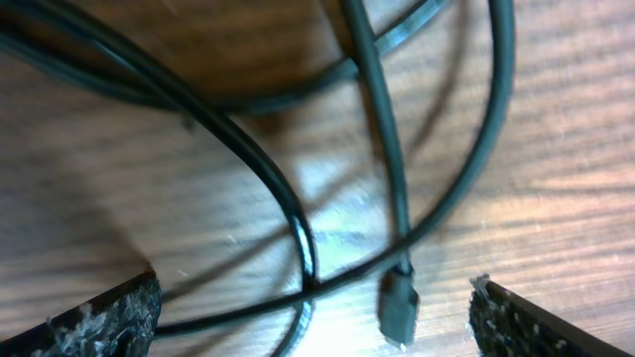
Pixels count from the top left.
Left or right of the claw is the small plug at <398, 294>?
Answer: right
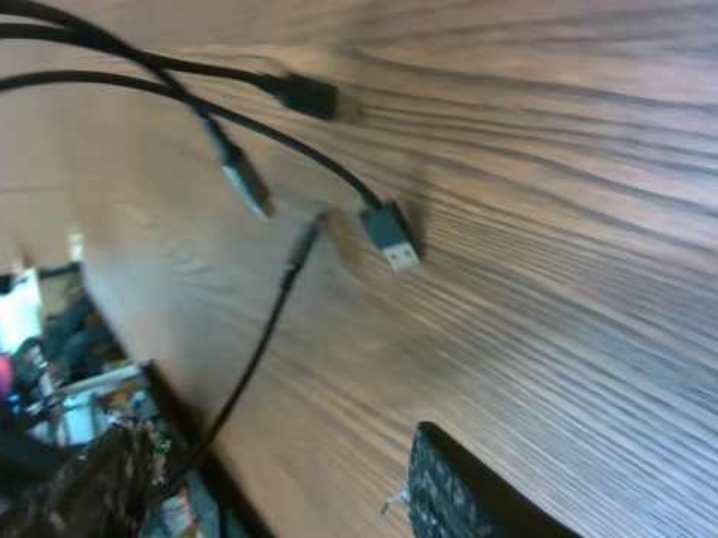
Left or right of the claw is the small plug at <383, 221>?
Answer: right
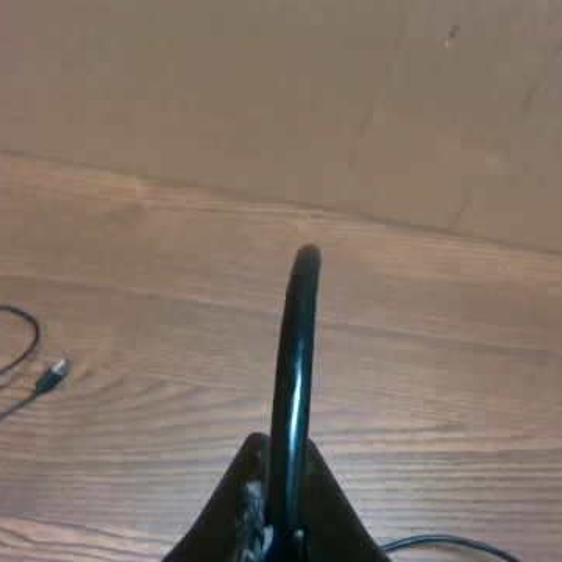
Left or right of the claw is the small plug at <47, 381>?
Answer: left
